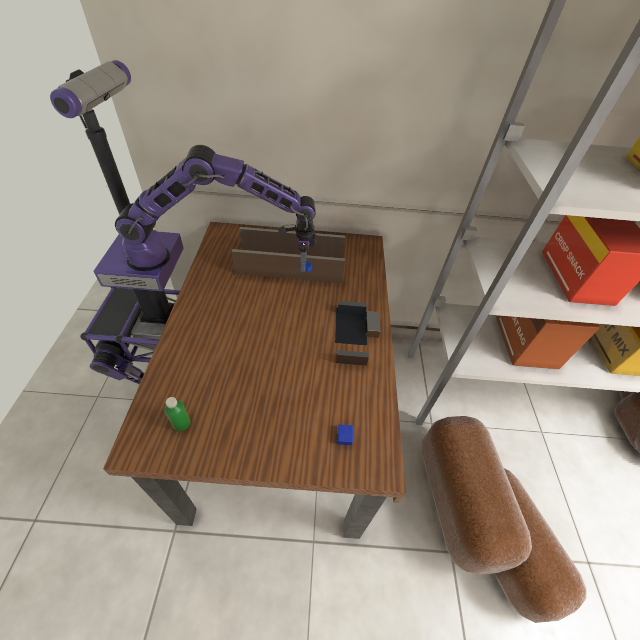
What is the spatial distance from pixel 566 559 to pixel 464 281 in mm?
1284

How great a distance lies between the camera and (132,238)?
1294 mm

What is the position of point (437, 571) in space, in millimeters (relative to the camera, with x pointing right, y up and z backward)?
(494, -1057, -1562)

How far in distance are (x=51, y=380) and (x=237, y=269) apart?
133.1 cm

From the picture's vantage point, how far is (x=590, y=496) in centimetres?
180.3

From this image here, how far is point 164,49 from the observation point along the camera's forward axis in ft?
4.268

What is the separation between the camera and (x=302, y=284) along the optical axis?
5.161 feet

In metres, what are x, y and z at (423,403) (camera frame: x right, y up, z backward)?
(0.581, -0.468, -2.083)

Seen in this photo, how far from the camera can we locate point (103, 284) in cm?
141.1

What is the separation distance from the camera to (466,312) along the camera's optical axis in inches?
74.86

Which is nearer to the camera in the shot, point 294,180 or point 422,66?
point 422,66

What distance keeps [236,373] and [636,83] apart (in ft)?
5.641

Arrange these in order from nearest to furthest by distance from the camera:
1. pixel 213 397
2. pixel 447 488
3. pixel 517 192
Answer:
pixel 213 397
pixel 447 488
pixel 517 192

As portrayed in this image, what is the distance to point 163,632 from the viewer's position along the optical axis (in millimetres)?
1382

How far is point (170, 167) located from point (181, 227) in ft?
1.031

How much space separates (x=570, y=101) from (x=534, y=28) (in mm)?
303

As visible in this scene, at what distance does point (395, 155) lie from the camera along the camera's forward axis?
153.4 cm

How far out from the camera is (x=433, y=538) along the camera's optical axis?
164.2 cm

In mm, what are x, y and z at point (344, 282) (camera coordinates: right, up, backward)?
(105, 161, -1597)

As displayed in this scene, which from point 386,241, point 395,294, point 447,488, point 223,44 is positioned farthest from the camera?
point 395,294

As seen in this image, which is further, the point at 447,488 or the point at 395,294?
the point at 395,294

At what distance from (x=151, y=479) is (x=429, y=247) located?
5.096ft

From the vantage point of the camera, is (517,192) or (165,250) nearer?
(165,250)
